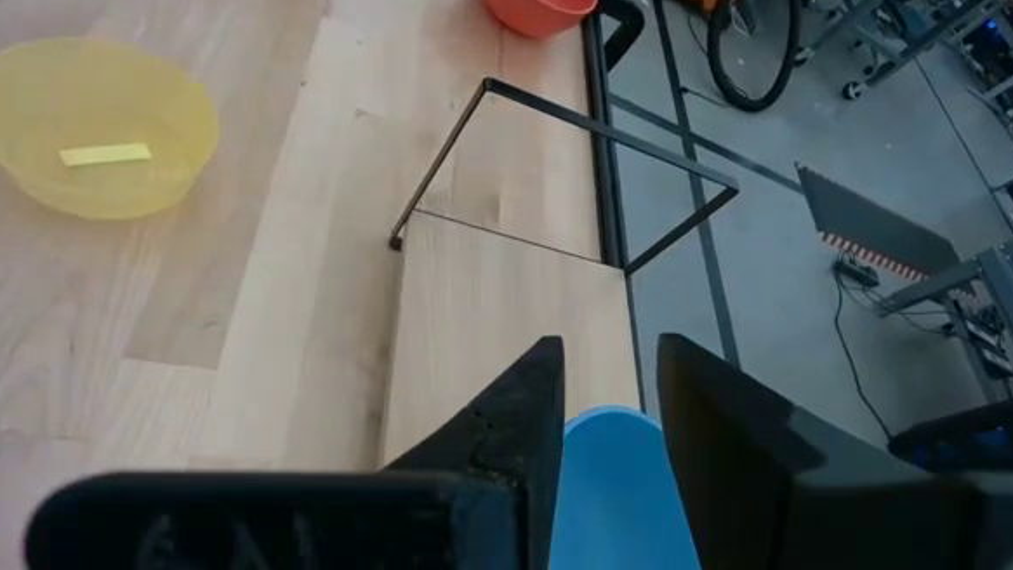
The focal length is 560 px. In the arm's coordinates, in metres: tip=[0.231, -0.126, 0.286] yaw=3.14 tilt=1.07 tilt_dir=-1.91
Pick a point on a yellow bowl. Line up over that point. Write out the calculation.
Yellow bowl: at (89, 94)
Spot straight below the gripper: (301, 554)
Gap right in the image ≈ -0.203 m
Gap up in the image ≈ 0.255 m
Image right, in the arm's axes = (cos(yaw), sin(yaw)) = (cos(3.14), sin(3.14)) = (-1.000, 0.002)
Image up, in the arm's axes = (-sin(yaw), cos(yaw)) = (-0.002, -1.000)
Move = gap right × image right + gap up × image up = -0.203 × (-1.000, 0.002) + 0.255 × (-0.002, -1.000) = (0.202, -0.255) m
New position = tip + move = (0.231, -0.126) + (0.202, -0.255) = (0.433, -0.381) m
Length of the move = √(0.202² + (-0.255)²) = 0.325 m
Lined up before moving (within 0.02 m)? 0.325 ≥ 0.02, so no
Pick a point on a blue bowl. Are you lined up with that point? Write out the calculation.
Blue bowl: at (622, 529)
Spot straight below the gripper: (301, 554)
Gap right in the image ≈ 0.147 m
Gap up in the image ≈ 0.011 m
Image right, in the arm's axes = (cos(yaw), sin(yaw)) = (cos(3.14), sin(3.14)) = (-1.000, 0.002)
Image up, in the arm's axes = (-sin(yaw), cos(yaw)) = (-0.002, -1.000)
Move = gap right × image right + gap up × image up = 0.147 × (-1.000, 0.002) + 0.011 × (-0.002, -1.000) = (-0.147, -0.011) m
New position = tip + move = (0.231, -0.126) + (-0.147, -0.011) = (0.084, -0.137) m
Length of the move = √((-0.147)² + (-0.011)²) = 0.147 m
Lined up (within 0.02 m)? 0.147 ≥ 0.02, so no
